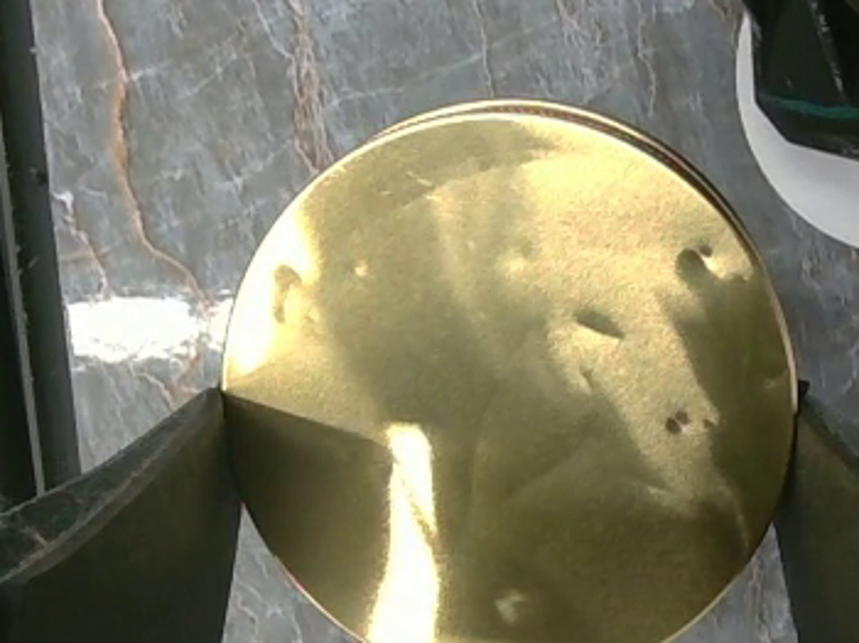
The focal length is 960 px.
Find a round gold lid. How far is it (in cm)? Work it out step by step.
Position in the image: (511, 396)
Opposite edges: (351, 155), (673, 637)
Apparent size = sqrt((673 - 351)^2 + (637 - 155)^2) = 580 px
Physical size: about 8.0 cm
Depth = focal length * physical size / apparent size = 960 * 8.0 / 580 = 13.2 cm
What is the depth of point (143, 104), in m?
0.209
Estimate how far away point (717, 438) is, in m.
0.131
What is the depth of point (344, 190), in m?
0.131
